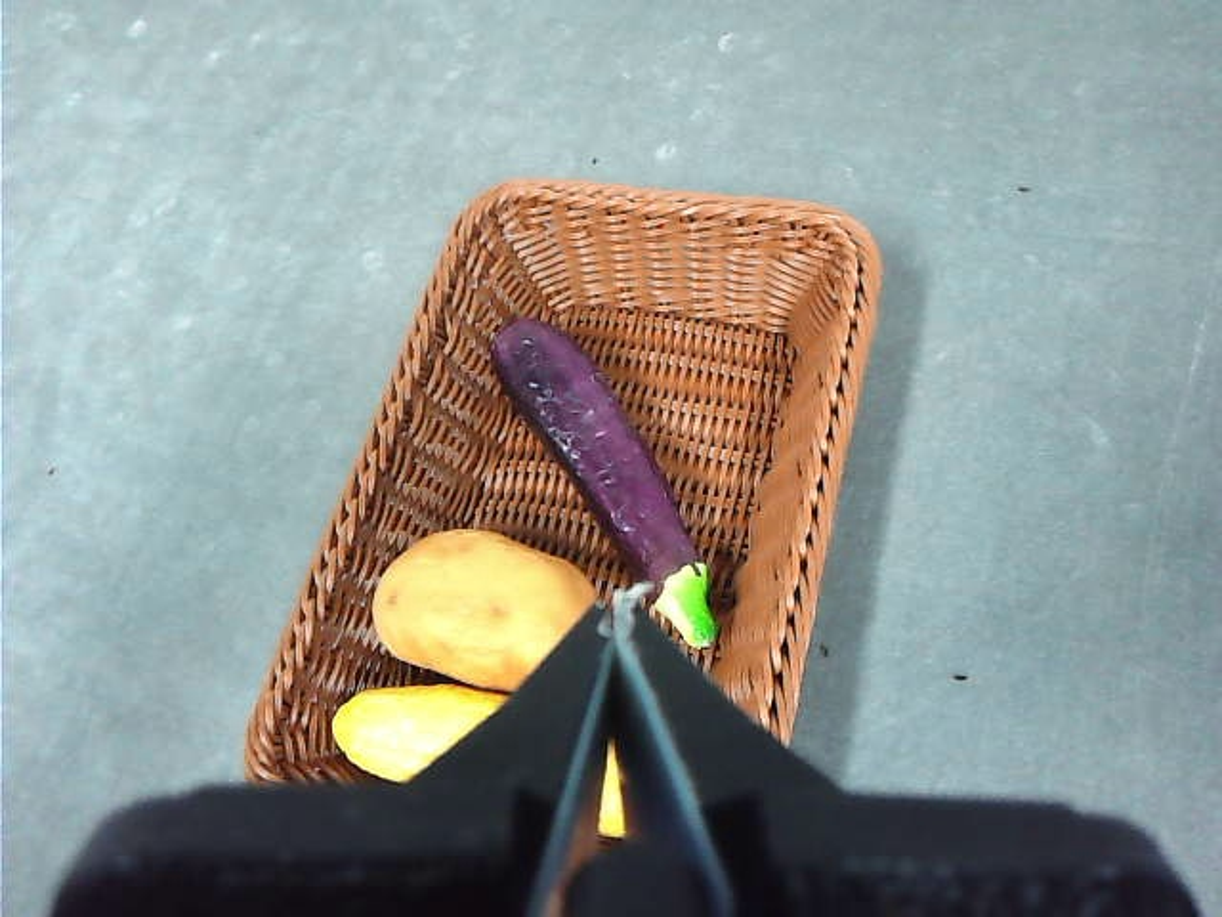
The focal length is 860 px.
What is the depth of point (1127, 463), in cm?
36.4
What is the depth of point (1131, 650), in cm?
33.5
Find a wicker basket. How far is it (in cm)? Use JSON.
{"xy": [823, 384], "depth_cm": 33.7}
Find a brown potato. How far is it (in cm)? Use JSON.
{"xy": [476, 606], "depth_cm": 31.4}
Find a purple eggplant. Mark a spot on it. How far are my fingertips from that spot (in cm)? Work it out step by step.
Where the fingertips would meet: at (625, 621), depth ≈ 13.4 cm
Purple eggplant: at (581, 438), depth ≈ 35.9 cm
Forward = object depth − fingertip depth = 35.9 − 13.4 = 22.5 cm
Right of the fingertips ≈ -1.9 cm
Down from the fingertips ≈ -3.3 cm
Total distance = √(forward² + right² + down²) = √(22.5² + (-1.9)² + (-3.3)²) = 22.8 cm
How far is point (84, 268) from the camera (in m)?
0.508
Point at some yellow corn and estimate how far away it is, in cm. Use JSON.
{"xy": [409, 730], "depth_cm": 31.3}
